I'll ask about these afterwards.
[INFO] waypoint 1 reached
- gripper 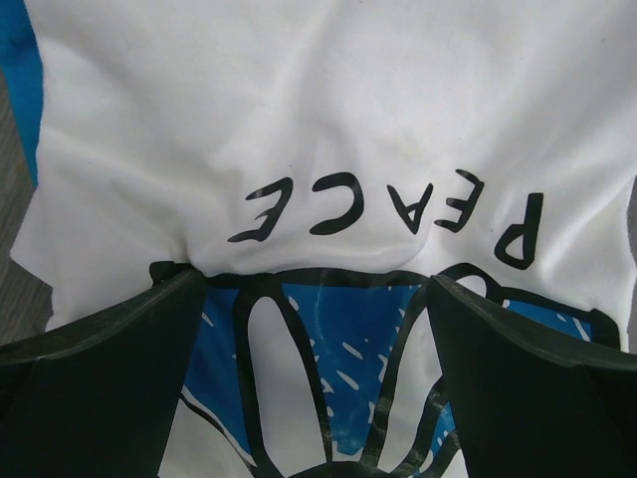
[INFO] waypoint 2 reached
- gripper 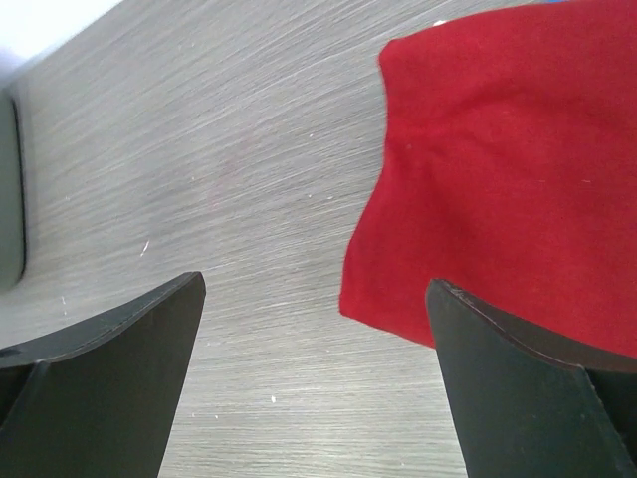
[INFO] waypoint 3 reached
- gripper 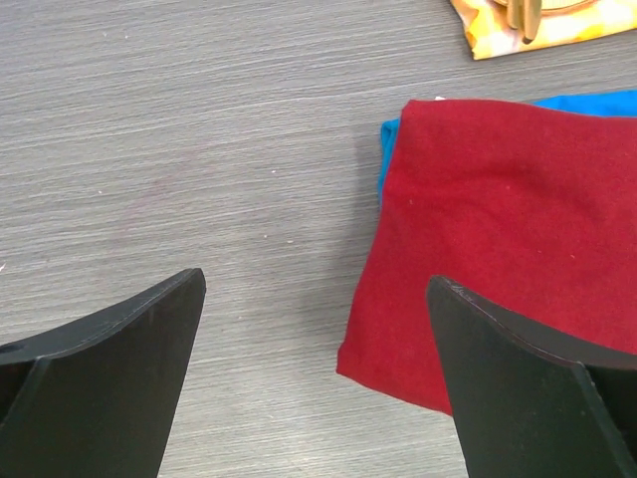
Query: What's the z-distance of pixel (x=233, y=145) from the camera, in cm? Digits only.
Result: 34.8
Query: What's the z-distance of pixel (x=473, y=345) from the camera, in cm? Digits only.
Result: 10.6
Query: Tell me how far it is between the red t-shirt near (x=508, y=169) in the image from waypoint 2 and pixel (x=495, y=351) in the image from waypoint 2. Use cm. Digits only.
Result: 15.3
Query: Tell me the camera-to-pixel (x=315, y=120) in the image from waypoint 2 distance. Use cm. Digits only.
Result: 37.0
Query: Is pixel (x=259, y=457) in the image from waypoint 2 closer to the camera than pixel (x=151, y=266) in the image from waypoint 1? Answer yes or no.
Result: no
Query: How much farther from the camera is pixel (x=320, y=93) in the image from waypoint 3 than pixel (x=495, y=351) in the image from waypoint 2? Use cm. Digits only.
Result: 26.4
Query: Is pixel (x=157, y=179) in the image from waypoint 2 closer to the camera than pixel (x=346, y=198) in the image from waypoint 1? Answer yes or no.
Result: no
